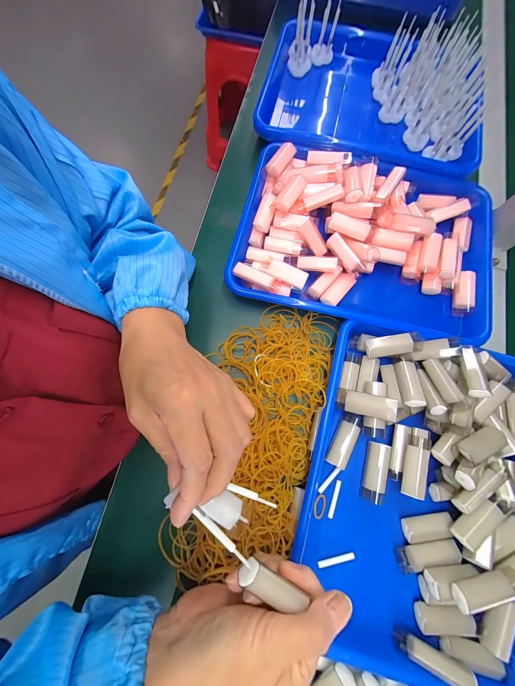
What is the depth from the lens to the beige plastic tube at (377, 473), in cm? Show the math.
Opposite edges: (381, 443), (373, 502)
True size across the line of sight ≈ 6.6 cm
Size in the image = √((381 - 373)² + (502 - 443)²) = 60 px
Focal length ≈ 250 px
Depth = focal length × true size / size in the image = 250 × 6.6 / 60 = 27.5 cm
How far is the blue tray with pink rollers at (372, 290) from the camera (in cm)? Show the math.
Opposite edges: (238, 223), (492, 275)
True size across the line of sight ≈ 34.6 cm
Size in the image = √((492 - 238)² + (275 - 223)²) = 259 px
Depth = focal length × true size / size in the image = 250 × 34.6 / 259 = 33.4 cm
